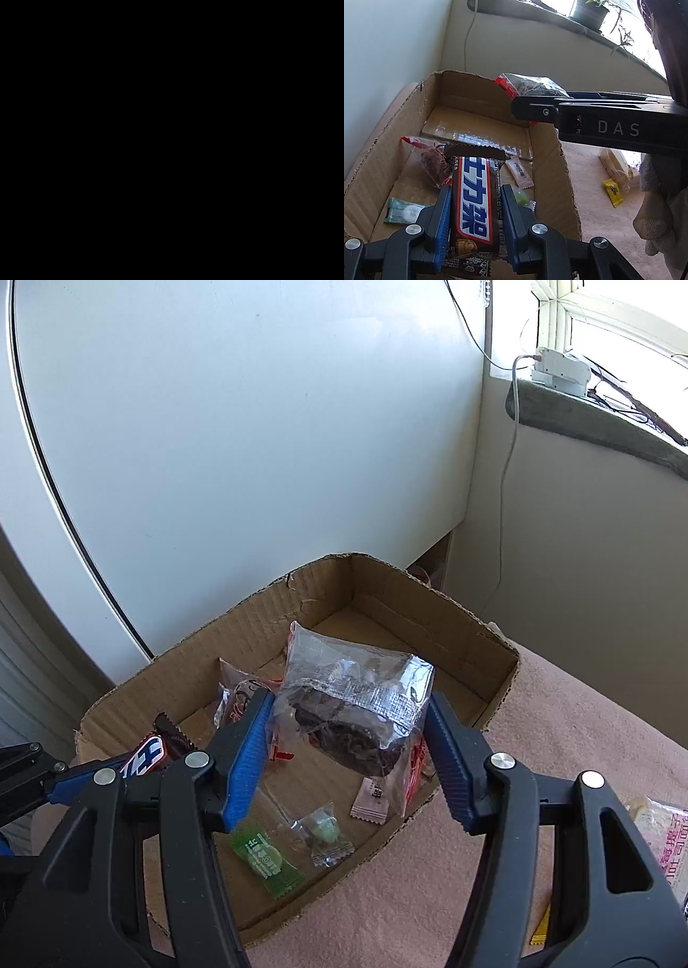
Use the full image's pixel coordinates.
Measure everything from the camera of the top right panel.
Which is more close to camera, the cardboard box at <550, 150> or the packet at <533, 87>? The packet is closer.
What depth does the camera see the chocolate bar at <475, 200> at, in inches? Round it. It's about 4 in away.
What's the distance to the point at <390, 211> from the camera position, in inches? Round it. Close to 6 in.
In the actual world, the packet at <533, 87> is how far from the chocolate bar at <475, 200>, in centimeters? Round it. Just about 11 cm.
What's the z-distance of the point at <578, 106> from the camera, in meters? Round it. The depth is 0.10 m.
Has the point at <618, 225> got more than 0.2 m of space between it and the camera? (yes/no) yes
